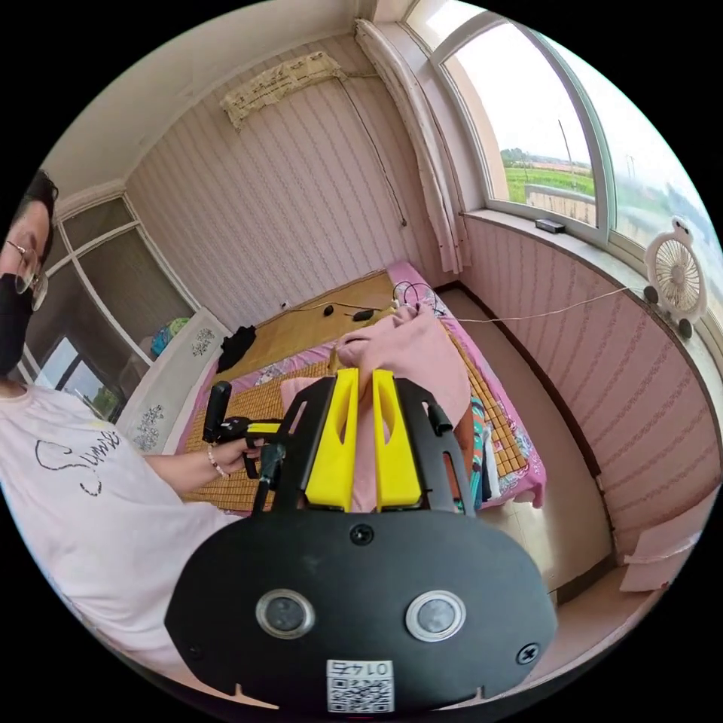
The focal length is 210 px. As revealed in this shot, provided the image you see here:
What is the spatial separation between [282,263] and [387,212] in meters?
1.059

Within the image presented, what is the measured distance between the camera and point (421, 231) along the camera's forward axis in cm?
161.9

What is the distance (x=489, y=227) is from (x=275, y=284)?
6.184ft

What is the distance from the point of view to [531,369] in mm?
1141

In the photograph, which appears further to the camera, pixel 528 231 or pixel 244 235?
pixel 244 235

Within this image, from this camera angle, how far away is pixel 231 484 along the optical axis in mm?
795

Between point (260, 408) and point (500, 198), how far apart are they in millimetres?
1995

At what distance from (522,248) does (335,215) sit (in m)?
1.437

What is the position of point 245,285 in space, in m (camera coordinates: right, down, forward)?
(-1.184, -0.829, 1.846)

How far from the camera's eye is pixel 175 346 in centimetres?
150.9

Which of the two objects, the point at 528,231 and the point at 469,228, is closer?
the point at 528,231

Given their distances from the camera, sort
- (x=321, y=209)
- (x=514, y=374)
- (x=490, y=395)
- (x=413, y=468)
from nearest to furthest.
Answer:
1. (x=413, y=468)
2. (x=490, y=395)
3. (x=514, y=374)
4. (x=321, y=209)

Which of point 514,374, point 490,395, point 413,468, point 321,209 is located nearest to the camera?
point 413,468

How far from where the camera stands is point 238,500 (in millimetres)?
728

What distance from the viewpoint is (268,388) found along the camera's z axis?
1.205 m

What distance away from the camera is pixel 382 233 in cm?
163.8

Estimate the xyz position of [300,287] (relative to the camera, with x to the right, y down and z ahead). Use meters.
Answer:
(-0.612, -0.784, 1.932)

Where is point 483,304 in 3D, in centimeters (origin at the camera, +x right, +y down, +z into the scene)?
(104.7, -54.3, 160.8)

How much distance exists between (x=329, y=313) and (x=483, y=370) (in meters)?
1.161

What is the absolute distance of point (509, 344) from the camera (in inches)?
52.69

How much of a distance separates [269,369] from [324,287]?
1.029 metres

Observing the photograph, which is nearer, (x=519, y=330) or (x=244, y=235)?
(x=519, y=330)

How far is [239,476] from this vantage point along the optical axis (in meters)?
0.804
